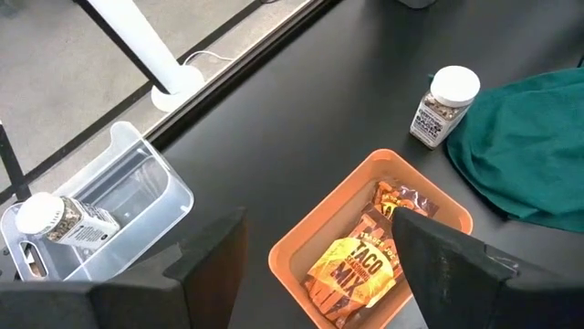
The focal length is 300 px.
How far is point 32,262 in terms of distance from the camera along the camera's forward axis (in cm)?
37.0

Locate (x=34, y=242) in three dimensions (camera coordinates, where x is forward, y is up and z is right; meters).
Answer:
(0.389, -0.100, -0.346)

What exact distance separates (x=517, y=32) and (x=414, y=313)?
435 millimetres

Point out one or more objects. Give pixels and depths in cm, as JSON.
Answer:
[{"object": "green cloth", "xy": [528, 145], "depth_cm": 34.6}, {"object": "packets", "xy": [359, 260], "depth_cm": 32.5}, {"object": "orange bin", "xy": [314, 239], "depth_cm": 36.1}]

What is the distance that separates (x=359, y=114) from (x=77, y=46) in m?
2.252

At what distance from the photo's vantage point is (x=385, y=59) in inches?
18.20

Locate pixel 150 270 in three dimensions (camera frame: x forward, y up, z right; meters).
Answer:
(0.061, -0.021, -0.030)

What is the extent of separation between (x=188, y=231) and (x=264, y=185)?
122 mm

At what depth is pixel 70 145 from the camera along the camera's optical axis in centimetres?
160.7

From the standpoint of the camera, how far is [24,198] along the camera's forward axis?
4.996 feet

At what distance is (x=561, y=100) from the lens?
0.343 metres

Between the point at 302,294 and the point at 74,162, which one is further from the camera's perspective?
the point at 74,162

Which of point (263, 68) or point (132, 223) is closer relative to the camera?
point (132, 223)

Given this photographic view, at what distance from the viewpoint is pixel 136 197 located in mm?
437

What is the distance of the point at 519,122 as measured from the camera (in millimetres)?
359

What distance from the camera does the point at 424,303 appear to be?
85mm

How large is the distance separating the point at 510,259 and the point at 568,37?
543 millimetres
